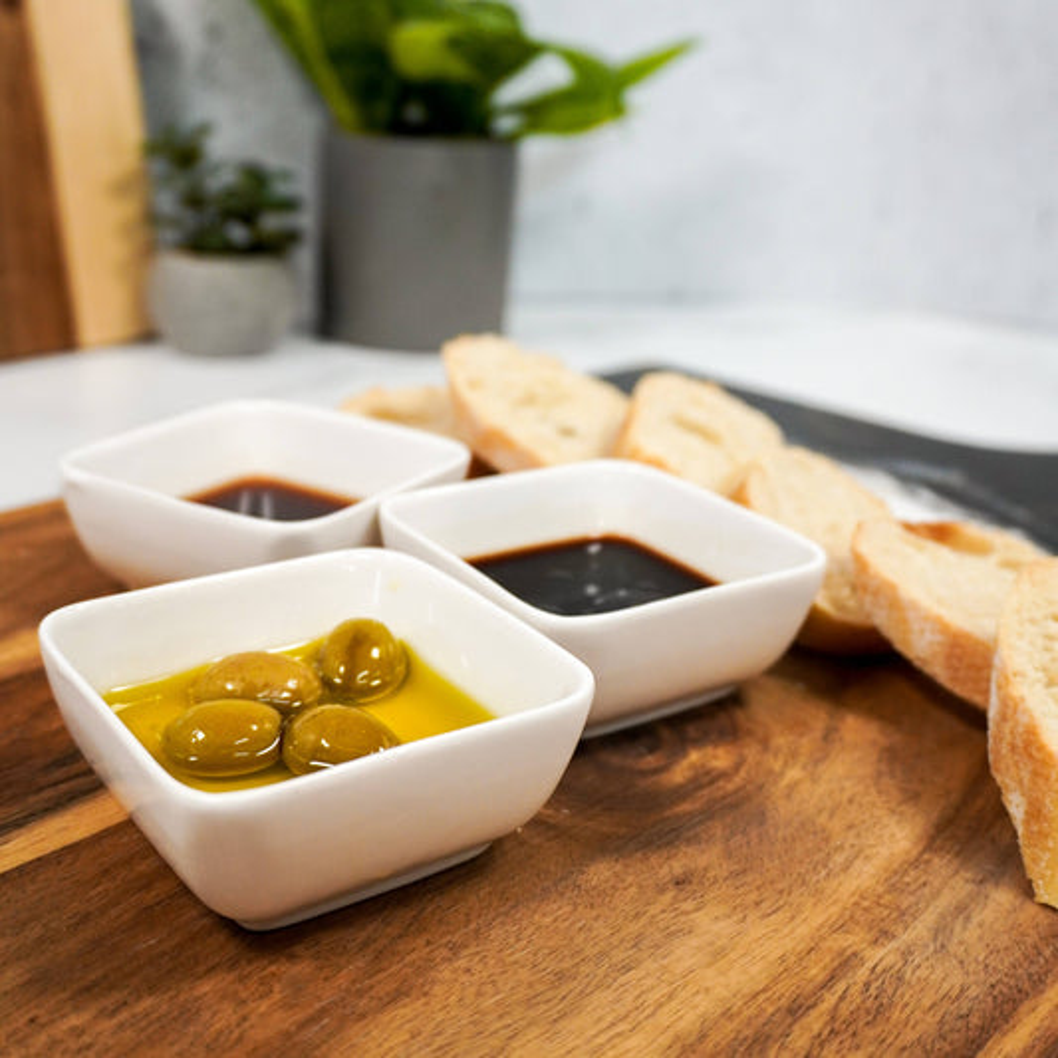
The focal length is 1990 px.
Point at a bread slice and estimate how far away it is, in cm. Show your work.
Position in the image: (828, 527)
Opposite edges: (791, 447), (858, 652)
Span in pixels = sqrt((858 - 791)^2 + (652 - 447)^2) = 216 px
Real span ≈ 5.4 cm
Depth = focal length * real span / span in pixels = 1990 * 5.4 / 216 = 49.8 cm
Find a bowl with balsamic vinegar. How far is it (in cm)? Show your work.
Position in the image: (622, 574)
Opposite edges: (384, 503), (796, 630)
Span in pixels = sqrt((796 - 384)^2 + (630 - 503)^2) = 431 px
Real span ≈ 9.8 cm
Depth = focal length * real span / span in pixels = 1990 * 9.8 / 431 = 45.2 cm
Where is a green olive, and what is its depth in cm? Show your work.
Position in the image: (261, 679)
Opposite edges: (199, 677), (322, 685)
Span in pixels = sqrt((322 - 199)^2 + (685 - 677)^2) = 123 px
Real span ≈ 2.4 cm
Depth = focal length * real span / span in pixels = 1990 * 2.4 / 123 = 38.8 cm
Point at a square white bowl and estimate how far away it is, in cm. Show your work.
Position in the image: (334, 802)
Opposite edges: (64, 715), (572, 747)
Span in pixels = sqrt((572 - 64)^2 + (747 - 715)^2) = 509 px
Real span ≈ 9.3 cm
Depth = focal length * real span / span in pixels = 1990 * 9.3 / 509 = 36.4 cm
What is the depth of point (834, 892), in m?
0.39
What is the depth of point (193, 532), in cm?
44.2
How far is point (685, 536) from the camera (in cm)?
46.8
